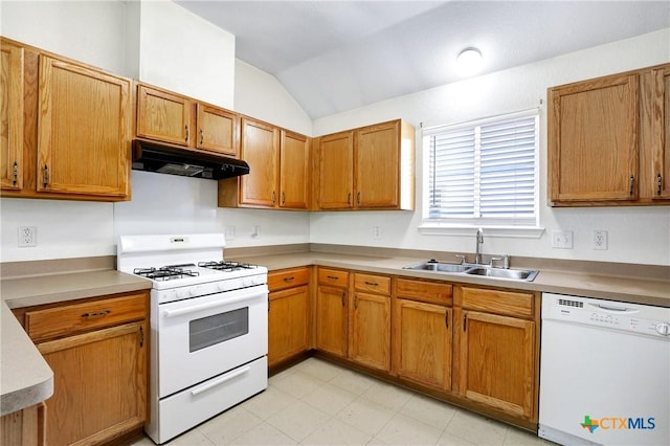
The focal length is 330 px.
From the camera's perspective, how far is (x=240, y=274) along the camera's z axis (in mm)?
2246

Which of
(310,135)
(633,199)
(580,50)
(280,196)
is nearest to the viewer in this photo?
(633,199)

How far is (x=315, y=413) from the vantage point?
2.18 m

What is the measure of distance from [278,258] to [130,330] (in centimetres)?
146

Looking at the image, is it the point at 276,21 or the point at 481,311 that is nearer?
the point at 481,311

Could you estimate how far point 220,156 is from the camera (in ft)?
7.93

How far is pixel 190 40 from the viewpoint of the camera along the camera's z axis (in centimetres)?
247

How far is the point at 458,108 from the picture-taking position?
9.32ft

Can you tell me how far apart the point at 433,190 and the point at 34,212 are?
9.61 feet

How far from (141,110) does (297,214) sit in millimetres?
1870

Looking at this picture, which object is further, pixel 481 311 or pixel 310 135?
pixel 310 135

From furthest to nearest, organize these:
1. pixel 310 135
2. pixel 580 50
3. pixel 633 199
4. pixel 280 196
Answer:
pixel 310 135 > pixel 280 196 > pixel 580 50 > pixel 633 199

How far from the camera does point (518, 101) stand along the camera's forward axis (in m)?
2.55

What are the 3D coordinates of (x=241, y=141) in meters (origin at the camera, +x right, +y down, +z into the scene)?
(-0.78, -0.67, 2.72)

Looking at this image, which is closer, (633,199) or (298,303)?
(633,199)

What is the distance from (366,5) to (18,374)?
2.63m

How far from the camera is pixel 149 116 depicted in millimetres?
2164

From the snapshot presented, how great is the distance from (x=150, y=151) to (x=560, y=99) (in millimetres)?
2566

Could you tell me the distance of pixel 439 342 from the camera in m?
2.28

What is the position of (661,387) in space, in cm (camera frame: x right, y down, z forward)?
(159, 81, 160)

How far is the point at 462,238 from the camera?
9.11ft

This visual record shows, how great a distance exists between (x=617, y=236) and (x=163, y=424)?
304 cm

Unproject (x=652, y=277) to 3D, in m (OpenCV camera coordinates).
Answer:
(1.99, 0.34, 2.05)
